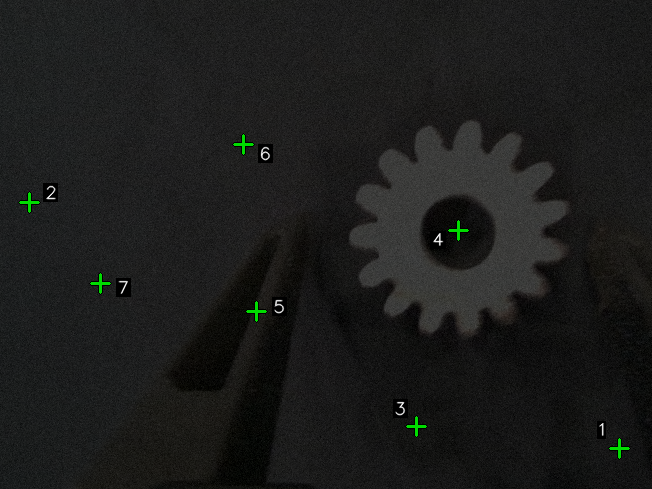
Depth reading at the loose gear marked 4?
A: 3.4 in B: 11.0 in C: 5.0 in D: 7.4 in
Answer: C
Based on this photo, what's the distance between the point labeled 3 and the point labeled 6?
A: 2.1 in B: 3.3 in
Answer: B
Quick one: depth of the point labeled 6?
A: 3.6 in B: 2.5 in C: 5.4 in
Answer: C
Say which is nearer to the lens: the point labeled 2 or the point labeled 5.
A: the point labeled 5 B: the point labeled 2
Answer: A
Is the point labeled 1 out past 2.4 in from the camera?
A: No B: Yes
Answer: B
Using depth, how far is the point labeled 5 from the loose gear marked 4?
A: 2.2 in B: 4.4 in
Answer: A
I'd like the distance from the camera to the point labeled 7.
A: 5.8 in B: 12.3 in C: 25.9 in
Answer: A
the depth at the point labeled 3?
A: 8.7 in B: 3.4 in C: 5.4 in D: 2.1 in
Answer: C
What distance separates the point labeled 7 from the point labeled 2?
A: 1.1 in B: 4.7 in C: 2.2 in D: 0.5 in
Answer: A
